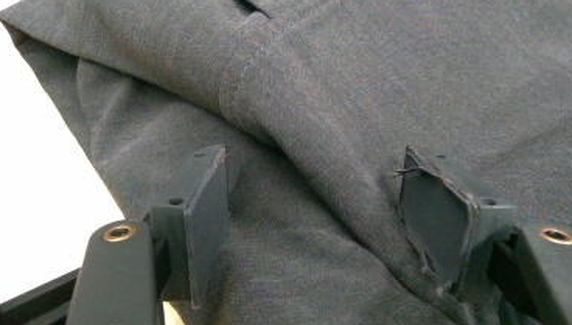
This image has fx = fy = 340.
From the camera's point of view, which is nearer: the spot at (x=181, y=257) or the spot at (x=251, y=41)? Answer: the spot at (x=181, y=257)
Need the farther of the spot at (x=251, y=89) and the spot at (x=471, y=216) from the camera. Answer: the spot at (x=251, y=89)
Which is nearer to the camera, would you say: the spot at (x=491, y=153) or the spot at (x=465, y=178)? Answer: the spot at (x=465, y=178)
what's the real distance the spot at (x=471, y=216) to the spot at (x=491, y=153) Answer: around 7.3cm
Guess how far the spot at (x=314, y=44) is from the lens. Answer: around 14.3cm
